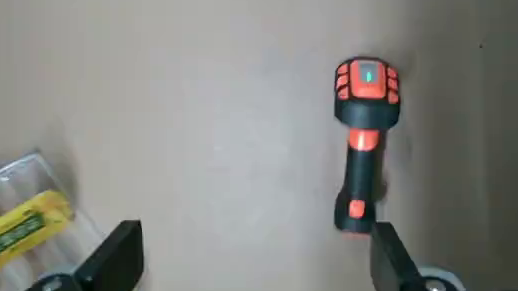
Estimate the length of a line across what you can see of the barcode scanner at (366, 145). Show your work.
True size ≈ 19.5 cm
Endpoints: (366, 232), (367, 57)
Apparent size = sqrt((367 - 366)^2 + (232 - 57)^2) = 175 px
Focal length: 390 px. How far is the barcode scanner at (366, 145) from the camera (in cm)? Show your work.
Depth = focal length * true size / apparent size = 390 * 19.5 / 175 = 43.5 cm
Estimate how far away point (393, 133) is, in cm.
48.1
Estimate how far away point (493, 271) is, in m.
0.485
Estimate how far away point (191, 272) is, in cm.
55.3
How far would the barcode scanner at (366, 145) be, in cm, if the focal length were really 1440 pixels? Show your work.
Depth = focal length * true size / apparent size = 1440 * 19.5 / 175 = 160.5 cm
